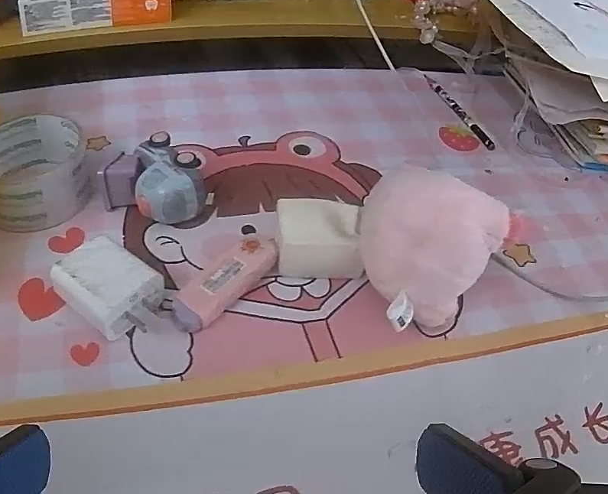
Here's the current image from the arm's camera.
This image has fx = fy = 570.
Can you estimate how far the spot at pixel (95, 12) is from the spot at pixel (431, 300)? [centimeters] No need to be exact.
Approximately 40cm.

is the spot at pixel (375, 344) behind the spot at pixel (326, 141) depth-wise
No.

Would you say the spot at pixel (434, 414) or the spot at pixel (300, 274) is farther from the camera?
The spot at pixel (300, 274).

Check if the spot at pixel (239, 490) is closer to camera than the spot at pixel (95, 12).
Yes.

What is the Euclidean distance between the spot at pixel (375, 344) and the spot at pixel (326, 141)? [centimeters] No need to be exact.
Approximately 20cm.

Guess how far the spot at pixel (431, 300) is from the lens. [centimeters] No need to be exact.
Approximately 30cm.

